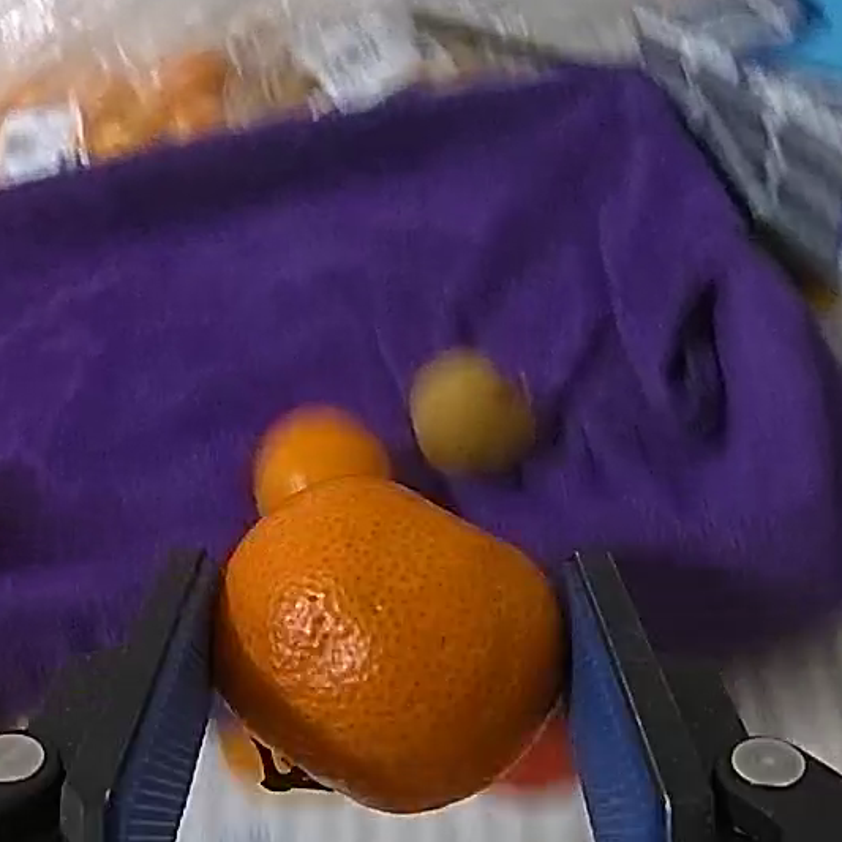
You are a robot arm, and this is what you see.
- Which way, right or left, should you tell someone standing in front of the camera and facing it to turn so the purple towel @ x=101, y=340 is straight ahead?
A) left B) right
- B) right
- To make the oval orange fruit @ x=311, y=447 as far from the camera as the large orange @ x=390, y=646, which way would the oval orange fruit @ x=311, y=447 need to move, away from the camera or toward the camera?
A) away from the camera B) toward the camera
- B) toward the camera
